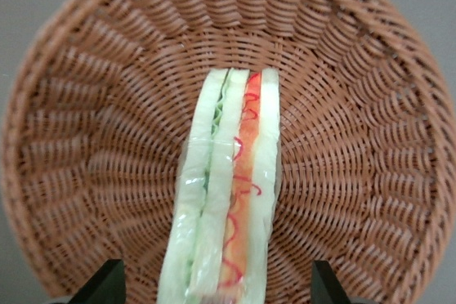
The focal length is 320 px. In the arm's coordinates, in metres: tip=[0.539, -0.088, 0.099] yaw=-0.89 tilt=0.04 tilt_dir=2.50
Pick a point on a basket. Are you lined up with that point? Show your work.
Basket: pixel (112, 75)
Going straight down, the gripper lands at: (220, 265)
Gap right in the image ≈ -0.082 m
Gap up in the image ≈ 0.104 m
Image right, in the arm's axes = (cos(yaw), sin(yaw)) = (cos(-0.89), sin(-0.89)) = (0.629, -0.777)
Image up, in the arm's axes = (-sin(yaw), cos(yaw)) = (0.777, 0.629)
Move = gap right × image right + gap up × image up = -0.082 × (0.629, -0.777) + 0.104 × (0.777, 0.629) = (0.029, 0.129) m
New position = tip + move = (0.539, -0.088) + (0.029, 0.129) = (0.568, 0.041) m
Distance to move = √(0.029² + 0.129²) = 0.132 m
Lined up (within 0.02 m)? 0.132 ≥ 0.02, so no
